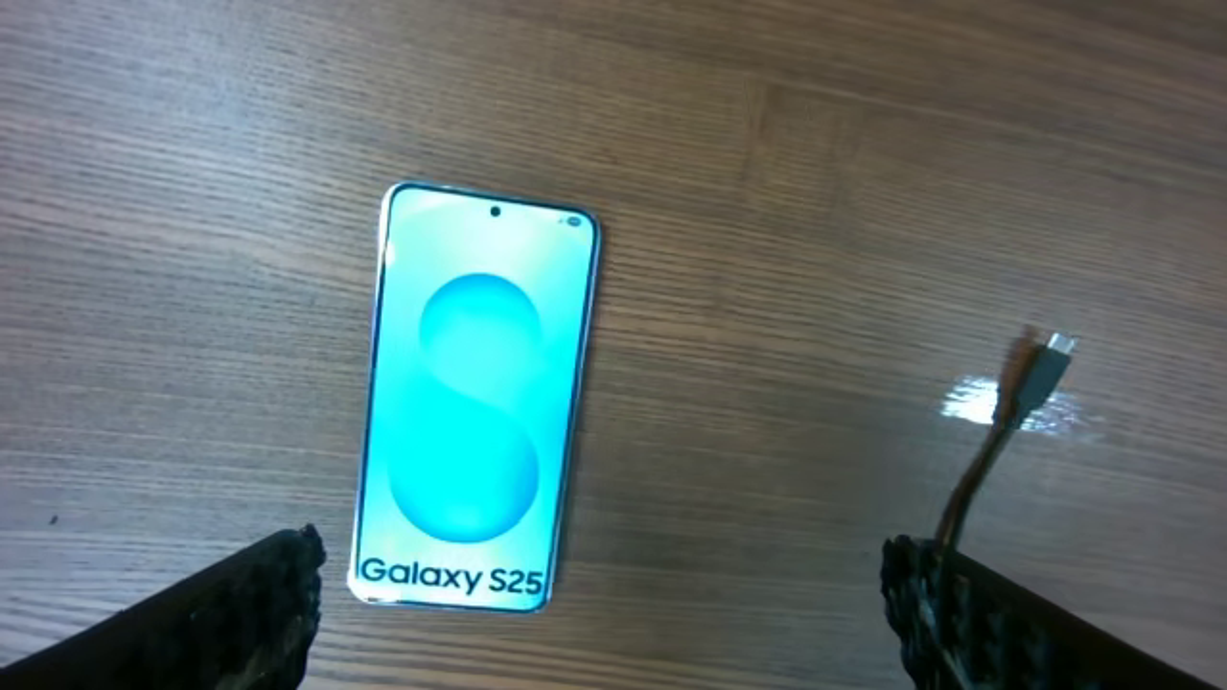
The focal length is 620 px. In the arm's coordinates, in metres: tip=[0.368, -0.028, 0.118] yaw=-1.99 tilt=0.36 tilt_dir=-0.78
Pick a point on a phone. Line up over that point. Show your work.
Phone: at (487, 255)
Going straight down, the gripper lands at: (566, 401)
Gap right in the picture ≈ -0.025 m
Gap up in the picture ≈ 0.049 m
Picture right, in the arm's axes = (cos(yaw), sin(yaw)) = (cos(-1.99), sin(-1.99)) = (-0.407, -0.913)
Picture up, in the arm's axes = (-sin(yaw), cos(yaw)) = (0.913, -0.407)
Move = gap right × picture right + gap up × picture up = -0.025 × (-0.407, -0.913) + 0.049 × (0.913, -0.407) = (0.055, 0.003) m
Target = tip + move = (0.368, -0.028) + (0.055, 0.003) = (0.423, -0.025) m
Length of the move = √(0.055² + 0.003²) = 0.055 m
Already lined up (within 0.02 m)? 0.055 ≥ 0.02, so no
